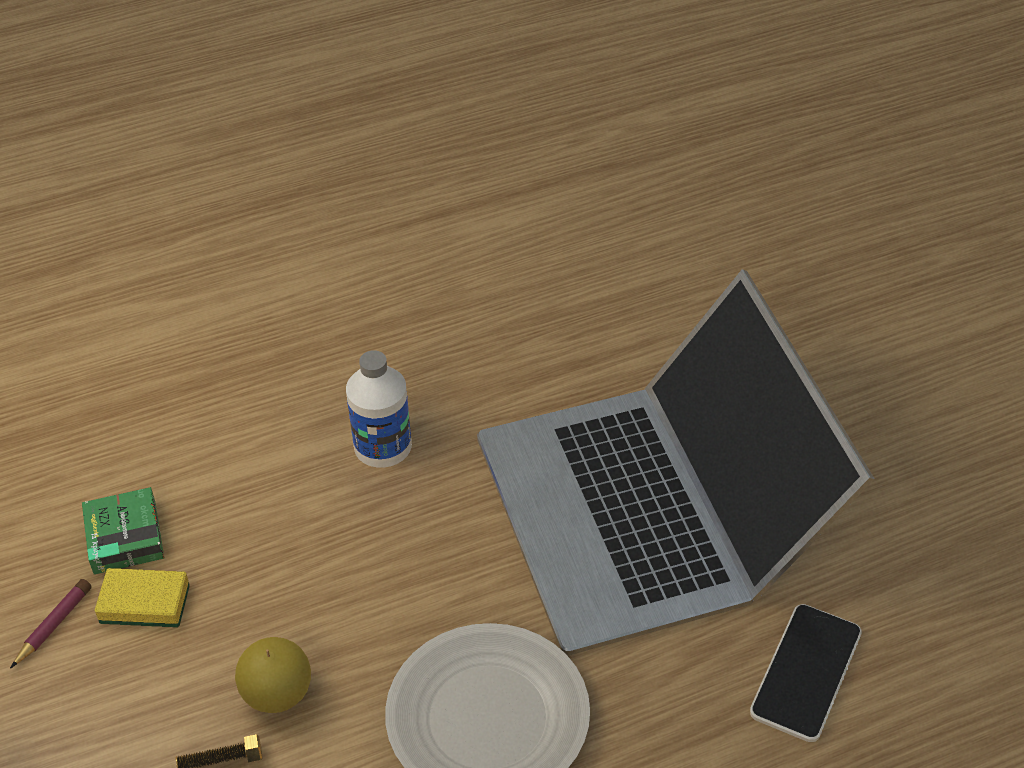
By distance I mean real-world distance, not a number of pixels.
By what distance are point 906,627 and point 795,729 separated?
183mm

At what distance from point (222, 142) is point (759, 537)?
1.011 metres

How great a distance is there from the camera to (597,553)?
1.670 m

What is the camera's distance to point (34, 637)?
1603 millimetres

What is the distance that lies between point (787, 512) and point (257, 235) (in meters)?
0.839

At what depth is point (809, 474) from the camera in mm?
1593

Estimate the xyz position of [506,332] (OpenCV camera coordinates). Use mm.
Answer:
(-7, -65, 1918)

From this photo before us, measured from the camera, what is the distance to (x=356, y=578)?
166.7 centimetres

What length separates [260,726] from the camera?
5.069 ft

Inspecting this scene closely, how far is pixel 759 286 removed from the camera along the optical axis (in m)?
1.968

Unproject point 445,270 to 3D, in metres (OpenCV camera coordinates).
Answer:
(-0.087, -0.148, 1.997)

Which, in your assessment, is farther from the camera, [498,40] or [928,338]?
[498,40]

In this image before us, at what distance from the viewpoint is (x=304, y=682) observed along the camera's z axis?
152.9cm

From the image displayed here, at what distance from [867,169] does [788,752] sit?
0.926m

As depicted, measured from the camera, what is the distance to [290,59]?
2319 mm

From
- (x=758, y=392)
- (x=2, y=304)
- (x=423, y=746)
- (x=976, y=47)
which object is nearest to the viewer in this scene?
(x=423, y=746)

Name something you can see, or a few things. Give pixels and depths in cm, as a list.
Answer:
- bottle (378, 412): 170.2 cm
- sponge (142, 597): 162.3 cm

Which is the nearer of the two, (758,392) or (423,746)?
(423,746)
